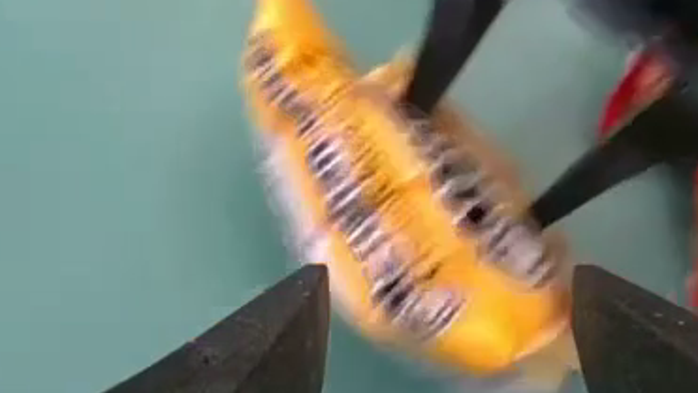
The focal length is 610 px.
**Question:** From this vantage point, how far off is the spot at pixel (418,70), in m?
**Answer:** ~0.208 meters

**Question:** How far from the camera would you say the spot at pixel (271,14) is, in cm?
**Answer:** ~17.5 centimeters

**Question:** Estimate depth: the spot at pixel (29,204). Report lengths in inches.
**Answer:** ~6.6 inches

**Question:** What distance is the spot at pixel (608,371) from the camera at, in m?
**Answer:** ~0.089 meters

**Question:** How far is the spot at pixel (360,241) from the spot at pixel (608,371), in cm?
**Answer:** ~7.0 centimeters

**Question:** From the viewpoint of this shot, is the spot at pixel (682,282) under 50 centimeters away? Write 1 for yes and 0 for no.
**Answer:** 1

